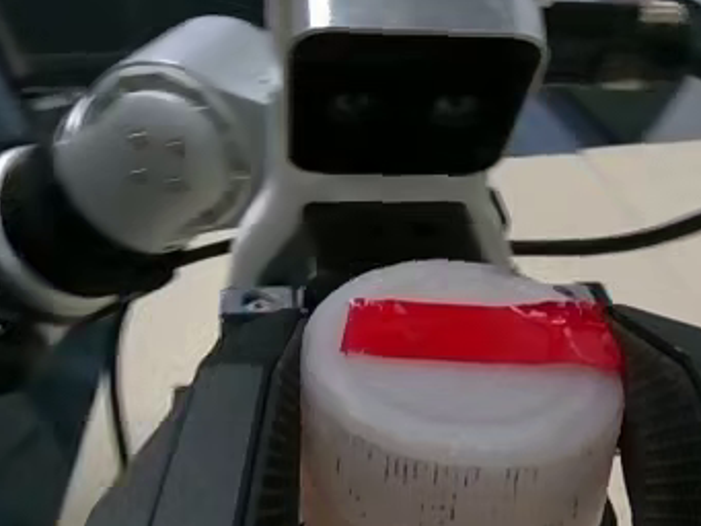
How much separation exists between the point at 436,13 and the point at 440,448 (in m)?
0.07

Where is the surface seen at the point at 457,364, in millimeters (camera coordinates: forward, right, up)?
(90, 12, -11)

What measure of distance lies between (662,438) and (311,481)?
38mm

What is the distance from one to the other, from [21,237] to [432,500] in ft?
0.76

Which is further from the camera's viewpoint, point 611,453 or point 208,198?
point 208,198

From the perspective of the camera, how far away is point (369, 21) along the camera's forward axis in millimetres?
117

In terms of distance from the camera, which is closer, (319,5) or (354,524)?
(354,524)

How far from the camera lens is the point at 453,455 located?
0.08m

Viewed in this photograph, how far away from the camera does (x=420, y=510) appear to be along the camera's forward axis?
0.08 metres

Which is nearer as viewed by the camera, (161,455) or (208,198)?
(161,455)

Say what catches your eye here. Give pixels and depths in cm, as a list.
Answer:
- cap (457, 420): 8.3 cm

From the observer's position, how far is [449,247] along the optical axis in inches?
6.14

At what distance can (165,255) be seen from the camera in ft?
0.92

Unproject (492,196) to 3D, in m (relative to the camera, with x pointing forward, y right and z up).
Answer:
(0.174, 0.031, 0.015)

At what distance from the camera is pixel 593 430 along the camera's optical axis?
8.5cm

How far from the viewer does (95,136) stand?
0.24 metres

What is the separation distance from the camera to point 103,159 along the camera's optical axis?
24.5cm

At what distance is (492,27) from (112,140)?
15.3 centimetres
